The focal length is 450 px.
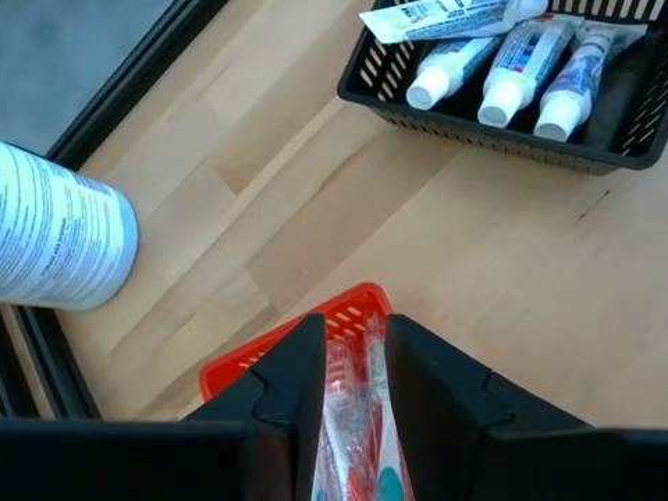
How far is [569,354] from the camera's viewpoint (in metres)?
0.234

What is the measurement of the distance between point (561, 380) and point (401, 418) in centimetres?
17.8

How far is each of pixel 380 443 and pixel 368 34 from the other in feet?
0.713

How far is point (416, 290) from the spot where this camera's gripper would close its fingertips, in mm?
165

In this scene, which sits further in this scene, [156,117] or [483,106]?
[156,117]

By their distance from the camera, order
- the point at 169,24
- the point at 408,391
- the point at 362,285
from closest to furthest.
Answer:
the point at 408,391, the point at 362,285, the point at 169,24

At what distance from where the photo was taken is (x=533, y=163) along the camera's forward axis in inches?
10.24

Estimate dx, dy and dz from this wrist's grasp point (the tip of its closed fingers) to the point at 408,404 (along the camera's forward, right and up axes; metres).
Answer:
(-0.023, 0.010, -0.009)

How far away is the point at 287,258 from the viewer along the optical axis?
0.995 ft

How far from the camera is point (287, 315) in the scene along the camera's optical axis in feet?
0.967

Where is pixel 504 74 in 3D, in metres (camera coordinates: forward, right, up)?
(0.225, 0.083, 0.086)

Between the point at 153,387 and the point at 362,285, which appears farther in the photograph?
the point at 153,387

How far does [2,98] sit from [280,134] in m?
2.218

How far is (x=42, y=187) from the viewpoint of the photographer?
0.284m

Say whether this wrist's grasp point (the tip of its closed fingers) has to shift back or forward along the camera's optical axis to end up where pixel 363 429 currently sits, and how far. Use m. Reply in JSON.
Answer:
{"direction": "forward", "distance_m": 0.114}

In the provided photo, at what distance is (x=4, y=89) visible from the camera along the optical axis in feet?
6.282

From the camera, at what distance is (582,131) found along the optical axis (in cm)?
25.2

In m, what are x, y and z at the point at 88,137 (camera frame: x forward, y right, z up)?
(0.385, -0.217, 0.100)

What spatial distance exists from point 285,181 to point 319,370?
248mm

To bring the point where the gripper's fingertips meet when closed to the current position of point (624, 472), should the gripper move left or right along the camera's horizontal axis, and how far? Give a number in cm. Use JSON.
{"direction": "right", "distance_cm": 1.9}

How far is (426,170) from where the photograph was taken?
0.925 ft

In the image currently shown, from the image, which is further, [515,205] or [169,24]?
[169,24]

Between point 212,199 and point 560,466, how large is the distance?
319 millimetres

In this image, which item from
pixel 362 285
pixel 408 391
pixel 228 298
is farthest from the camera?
pixel 228 298

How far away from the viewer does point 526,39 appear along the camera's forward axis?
242mm

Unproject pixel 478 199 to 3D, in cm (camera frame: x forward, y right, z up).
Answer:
(26.7, 8.3, 3.0)

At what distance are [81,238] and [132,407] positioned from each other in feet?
0.421
